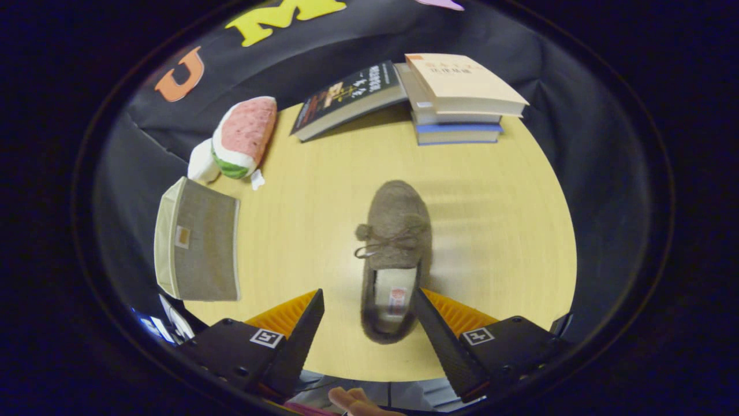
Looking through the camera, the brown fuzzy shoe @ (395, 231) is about 20.4 cm away.
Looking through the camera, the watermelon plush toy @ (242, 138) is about 31.1 cm away.
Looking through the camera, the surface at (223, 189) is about 41.6 cm away.
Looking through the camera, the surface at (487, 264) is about 21.6 cm away.
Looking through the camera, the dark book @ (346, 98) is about 29.4 cm away.
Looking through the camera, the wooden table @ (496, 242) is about 22.4 cm away.
